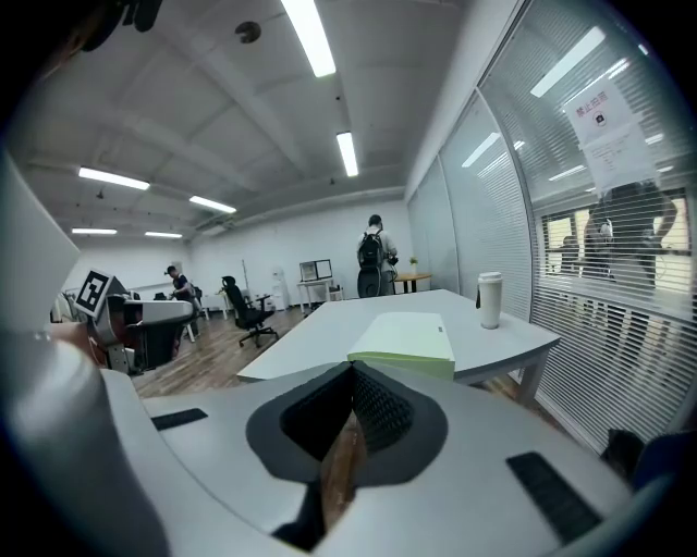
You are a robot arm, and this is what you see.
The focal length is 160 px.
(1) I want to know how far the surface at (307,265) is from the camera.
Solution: approximately 3.83 meters
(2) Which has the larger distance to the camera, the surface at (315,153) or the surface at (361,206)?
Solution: the surface at (361,206)
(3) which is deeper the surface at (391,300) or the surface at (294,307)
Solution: the surface at (294,307)
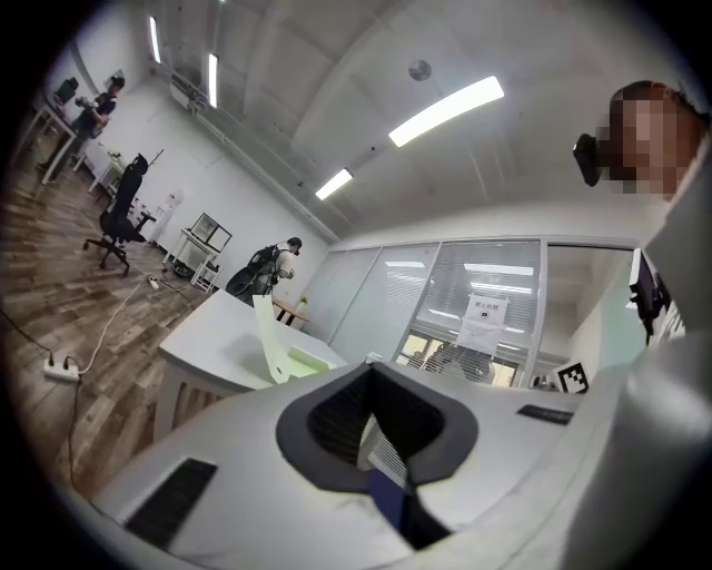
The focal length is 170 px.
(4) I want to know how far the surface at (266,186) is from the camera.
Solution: approximately 3.38 meters
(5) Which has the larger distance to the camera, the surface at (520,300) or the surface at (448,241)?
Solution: the surface at (448,241)
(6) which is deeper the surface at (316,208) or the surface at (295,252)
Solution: the surface at (316,208)
